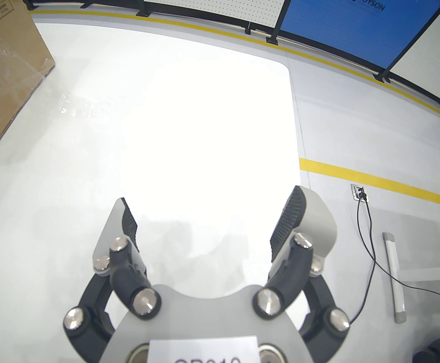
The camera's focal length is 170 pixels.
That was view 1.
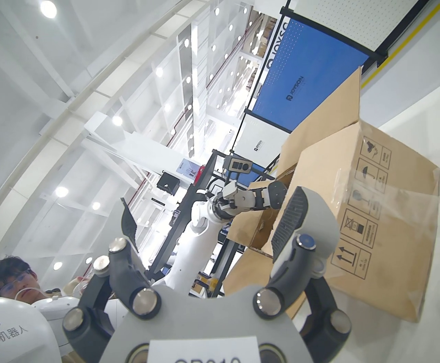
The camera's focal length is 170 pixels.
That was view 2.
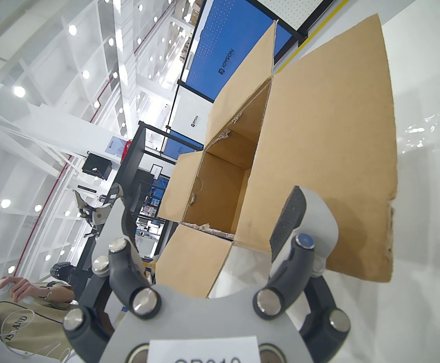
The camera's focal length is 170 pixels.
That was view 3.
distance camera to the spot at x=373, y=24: 126 millimeters
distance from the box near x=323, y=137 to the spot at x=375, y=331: 211 millimeters
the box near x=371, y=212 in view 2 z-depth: 207 millimeters
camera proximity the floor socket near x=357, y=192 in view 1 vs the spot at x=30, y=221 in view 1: the spot at x=30, y=221 in view 1
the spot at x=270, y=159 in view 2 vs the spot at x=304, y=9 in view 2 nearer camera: the spot at x=304, y=9 in view 2
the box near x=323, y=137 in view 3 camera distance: 139 millimeters
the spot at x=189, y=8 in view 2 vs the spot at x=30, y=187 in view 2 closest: the spot at x=30, y=187 in view 2
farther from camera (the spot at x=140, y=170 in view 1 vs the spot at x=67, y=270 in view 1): the spot at x=140, y=170 in view 1
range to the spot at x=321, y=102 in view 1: 1460 millimeters
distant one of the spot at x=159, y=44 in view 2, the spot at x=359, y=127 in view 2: the spot at x=159, y=44 in view 2
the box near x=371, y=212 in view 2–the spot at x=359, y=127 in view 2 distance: 124 millimeters
